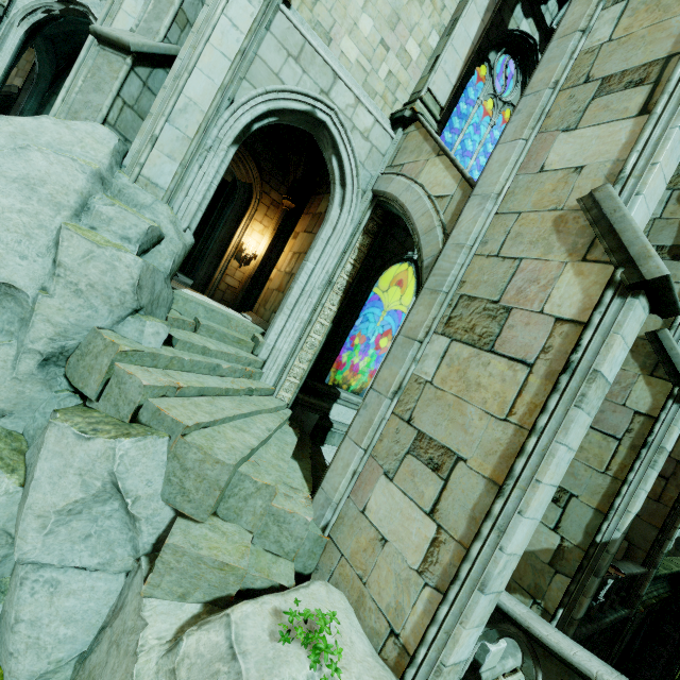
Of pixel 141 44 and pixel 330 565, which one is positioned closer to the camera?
pixel 330 565

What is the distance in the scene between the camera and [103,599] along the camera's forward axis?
4.32m

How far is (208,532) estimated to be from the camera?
4355 mm

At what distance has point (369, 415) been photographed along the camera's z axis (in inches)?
207

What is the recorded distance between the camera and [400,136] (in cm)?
798

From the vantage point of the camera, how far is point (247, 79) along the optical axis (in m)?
6.11

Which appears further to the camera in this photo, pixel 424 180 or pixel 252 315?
pixel 252 315

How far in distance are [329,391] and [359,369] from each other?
3.62m

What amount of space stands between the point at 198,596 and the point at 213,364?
353cm

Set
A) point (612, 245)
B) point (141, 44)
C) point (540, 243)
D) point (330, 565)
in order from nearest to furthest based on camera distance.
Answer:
1. point (612, 245)
2. point (540, 243)
3. point (330, 565)
4. point (141, 44)

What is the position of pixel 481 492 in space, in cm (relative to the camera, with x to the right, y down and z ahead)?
(156, 167, 373)

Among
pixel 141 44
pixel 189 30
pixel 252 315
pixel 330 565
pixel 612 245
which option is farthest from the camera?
pixel 252 315

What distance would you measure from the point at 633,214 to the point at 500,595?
15.0ft

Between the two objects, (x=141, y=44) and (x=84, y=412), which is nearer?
(x=84, y=412)

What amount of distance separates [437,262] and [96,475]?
5411 mm

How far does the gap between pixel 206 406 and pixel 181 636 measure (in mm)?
2790

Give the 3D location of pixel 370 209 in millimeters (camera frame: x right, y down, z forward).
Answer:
(704, -3027, 7906)

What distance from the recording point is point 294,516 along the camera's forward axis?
483 cm

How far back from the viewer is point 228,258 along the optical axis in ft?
40.3

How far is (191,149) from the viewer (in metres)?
5.76

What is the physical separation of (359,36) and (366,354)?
8835 millimetres

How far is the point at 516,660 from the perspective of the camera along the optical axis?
4961 millimetres

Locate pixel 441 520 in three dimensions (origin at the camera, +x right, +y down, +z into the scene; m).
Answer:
(1.17, 2.08, 3.94)
